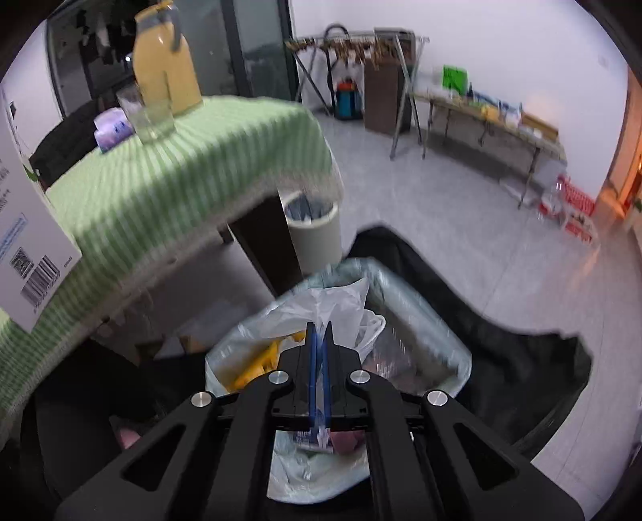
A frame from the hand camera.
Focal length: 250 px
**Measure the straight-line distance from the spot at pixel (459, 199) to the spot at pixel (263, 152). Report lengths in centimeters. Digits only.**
138.9

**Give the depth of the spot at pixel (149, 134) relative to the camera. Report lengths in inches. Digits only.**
10.4

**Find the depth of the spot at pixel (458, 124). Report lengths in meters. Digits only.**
1.513

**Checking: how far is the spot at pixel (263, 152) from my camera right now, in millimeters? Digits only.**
253

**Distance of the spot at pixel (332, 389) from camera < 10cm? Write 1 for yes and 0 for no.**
1

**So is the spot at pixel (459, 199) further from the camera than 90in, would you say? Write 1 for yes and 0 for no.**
0

